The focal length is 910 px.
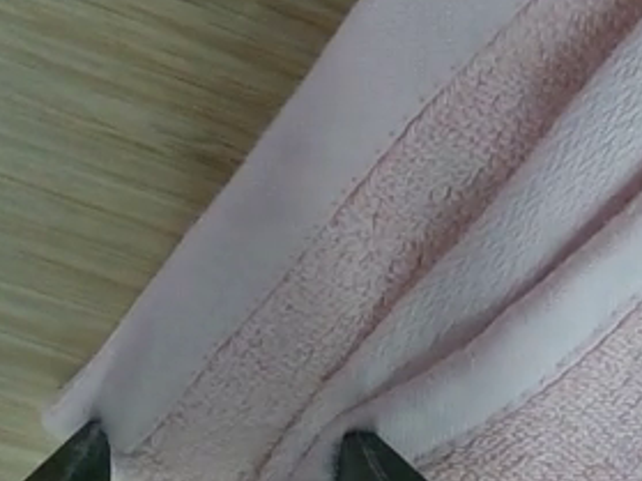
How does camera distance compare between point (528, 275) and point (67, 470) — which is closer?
point (67, 470)

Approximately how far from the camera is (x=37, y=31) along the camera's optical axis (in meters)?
0.130

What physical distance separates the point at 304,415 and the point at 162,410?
2.4 centimetres

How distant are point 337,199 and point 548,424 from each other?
5.3cm

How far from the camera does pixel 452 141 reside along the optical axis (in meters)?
0.140

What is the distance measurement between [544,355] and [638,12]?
2.09 inches

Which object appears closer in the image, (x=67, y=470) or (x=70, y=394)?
(x=67, y=470)

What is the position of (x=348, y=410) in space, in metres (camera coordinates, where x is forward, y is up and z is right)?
(0.149, -0.028, 0.005)

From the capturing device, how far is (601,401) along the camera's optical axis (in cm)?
15.3

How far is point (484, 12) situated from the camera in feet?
0.443

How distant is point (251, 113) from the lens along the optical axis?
13.8cm

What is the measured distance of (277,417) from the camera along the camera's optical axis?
0.151 metres

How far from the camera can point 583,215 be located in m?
0.142

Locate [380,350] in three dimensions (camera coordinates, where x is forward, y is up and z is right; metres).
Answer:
(0.147, -0.018, 0.010)

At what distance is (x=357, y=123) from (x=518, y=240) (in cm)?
3.1

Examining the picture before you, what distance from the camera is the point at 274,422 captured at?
0.497ft

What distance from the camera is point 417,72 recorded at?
13.7 centimetres

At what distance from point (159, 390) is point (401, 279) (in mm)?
44

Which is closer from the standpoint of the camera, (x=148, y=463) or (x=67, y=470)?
(x=67, y=470)

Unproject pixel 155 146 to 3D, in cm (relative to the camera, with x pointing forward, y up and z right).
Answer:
(13.8, 1.4, -2.5)
